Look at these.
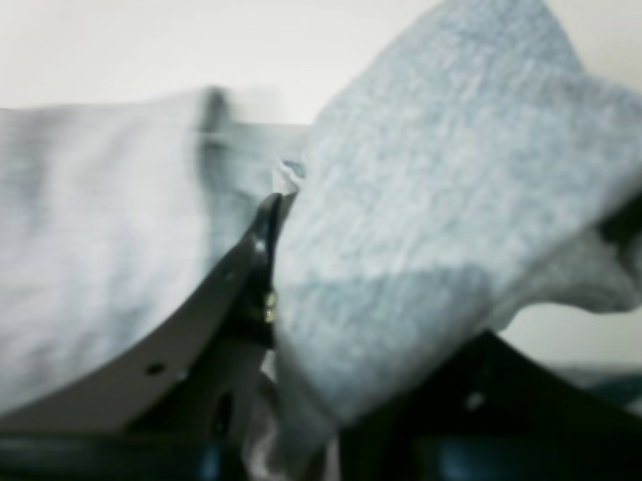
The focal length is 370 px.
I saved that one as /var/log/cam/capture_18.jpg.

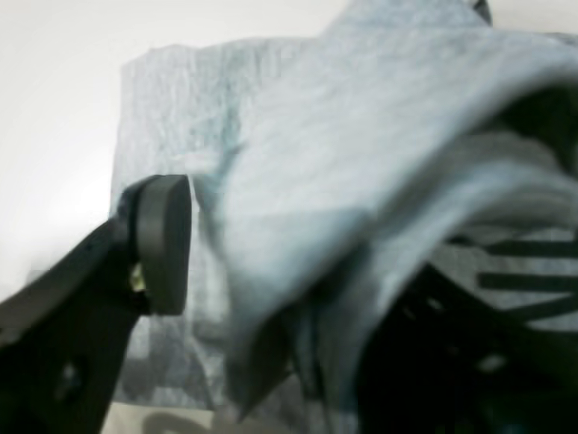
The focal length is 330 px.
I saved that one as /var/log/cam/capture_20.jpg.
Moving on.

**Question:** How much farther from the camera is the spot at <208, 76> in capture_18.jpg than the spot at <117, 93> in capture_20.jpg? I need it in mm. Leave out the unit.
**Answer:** 38

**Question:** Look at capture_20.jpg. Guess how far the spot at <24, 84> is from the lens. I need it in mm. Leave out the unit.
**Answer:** 192

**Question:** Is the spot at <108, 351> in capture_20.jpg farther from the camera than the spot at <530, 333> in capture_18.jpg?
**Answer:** no

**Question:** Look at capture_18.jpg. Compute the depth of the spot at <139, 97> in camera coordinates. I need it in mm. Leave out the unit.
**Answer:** 226

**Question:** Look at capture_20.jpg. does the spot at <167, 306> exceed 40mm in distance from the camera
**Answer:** yes

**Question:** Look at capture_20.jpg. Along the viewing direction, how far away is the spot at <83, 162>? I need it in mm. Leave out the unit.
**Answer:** 187

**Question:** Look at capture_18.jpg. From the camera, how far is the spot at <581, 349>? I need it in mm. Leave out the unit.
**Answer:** 173

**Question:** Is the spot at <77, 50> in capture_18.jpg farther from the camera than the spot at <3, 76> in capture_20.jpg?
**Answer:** yes

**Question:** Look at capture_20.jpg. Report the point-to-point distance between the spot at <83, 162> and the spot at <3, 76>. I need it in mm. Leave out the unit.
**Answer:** 83

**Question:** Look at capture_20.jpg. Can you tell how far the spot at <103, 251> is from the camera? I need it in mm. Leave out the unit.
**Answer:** 70

